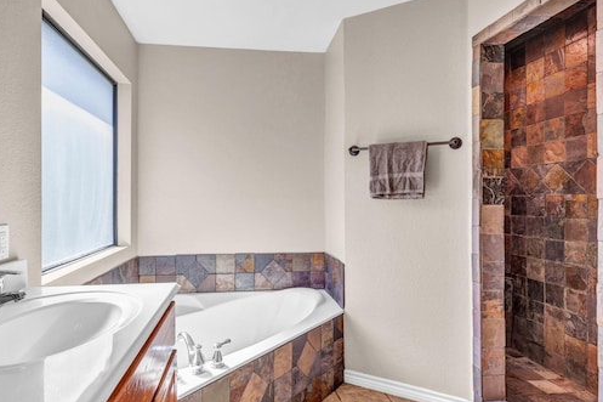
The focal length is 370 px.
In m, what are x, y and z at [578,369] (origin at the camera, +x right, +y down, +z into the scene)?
(1.64, 1.00, 2.36)

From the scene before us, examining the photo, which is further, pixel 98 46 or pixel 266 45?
pixel 266 45

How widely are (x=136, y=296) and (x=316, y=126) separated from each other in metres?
2.07

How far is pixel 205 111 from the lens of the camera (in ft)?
9.06

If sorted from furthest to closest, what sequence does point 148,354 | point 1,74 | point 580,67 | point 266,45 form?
point 266,45, point 580,67, point 1,74, point 148,354

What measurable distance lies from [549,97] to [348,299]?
72.3 inches

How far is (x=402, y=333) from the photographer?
7.47 feet

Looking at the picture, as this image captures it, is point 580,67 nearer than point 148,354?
No

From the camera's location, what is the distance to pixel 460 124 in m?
2.15

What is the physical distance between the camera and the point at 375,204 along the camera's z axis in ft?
7.61

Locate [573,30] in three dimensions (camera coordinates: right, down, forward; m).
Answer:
(1.62, -1.02, 2.35)

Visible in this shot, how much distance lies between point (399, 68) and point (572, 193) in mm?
1305

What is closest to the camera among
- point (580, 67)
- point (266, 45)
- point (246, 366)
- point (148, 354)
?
point (148, 354)

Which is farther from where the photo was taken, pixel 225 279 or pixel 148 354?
pixel 225 279

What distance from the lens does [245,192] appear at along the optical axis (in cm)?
283

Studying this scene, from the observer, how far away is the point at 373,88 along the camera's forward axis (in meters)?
2.33

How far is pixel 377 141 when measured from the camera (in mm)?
2325

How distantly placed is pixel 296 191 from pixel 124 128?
4.37 ft

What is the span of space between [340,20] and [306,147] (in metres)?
0.92

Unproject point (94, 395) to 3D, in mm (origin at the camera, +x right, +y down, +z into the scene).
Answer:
(-328, 306, 565)

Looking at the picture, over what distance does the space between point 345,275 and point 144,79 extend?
2.01 m

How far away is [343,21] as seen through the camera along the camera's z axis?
240 cm

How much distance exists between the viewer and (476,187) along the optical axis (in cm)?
206
